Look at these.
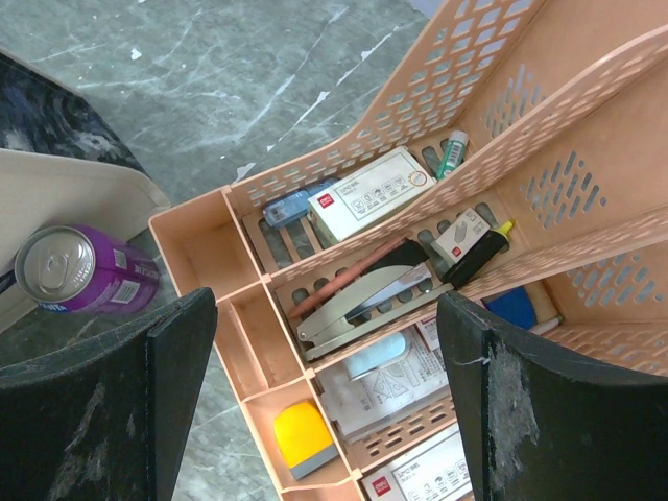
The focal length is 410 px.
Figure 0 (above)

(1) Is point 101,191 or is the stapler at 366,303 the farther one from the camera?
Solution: The stapler at 366,303 is further.
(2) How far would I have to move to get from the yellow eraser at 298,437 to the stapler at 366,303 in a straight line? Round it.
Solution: About 5 inches.
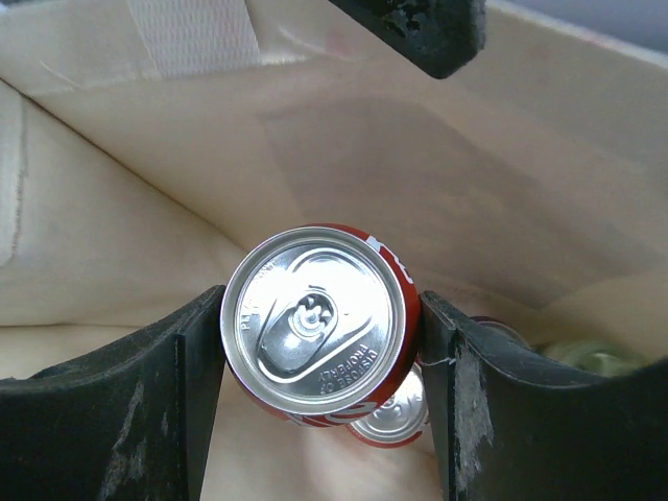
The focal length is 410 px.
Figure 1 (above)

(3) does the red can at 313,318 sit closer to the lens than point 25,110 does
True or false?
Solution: true
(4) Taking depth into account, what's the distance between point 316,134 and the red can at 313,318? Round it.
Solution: Somewhere around 4 inches.
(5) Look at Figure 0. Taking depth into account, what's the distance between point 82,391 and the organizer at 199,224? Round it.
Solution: Approximately 13 inches.
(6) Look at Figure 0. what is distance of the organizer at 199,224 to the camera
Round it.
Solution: Maybe 15 inches.
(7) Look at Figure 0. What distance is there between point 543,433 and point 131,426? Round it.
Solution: ~3 inches
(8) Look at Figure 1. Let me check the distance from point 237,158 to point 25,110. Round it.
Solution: 3 inches
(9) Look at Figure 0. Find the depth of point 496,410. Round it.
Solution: I'd estimate 4 inches.
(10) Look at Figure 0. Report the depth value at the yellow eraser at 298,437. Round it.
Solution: Depth: 13 inches.
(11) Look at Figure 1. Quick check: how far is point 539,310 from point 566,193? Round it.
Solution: Around 6 inches.
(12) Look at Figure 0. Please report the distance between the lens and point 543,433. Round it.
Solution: Somewhere near 3 inches.
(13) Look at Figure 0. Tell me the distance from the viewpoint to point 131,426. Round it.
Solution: 3 inches.
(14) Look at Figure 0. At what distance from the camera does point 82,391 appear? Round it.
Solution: Close to 3 inches.
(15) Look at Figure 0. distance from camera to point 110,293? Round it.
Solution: Point 110,293 sits about 12 inches away.
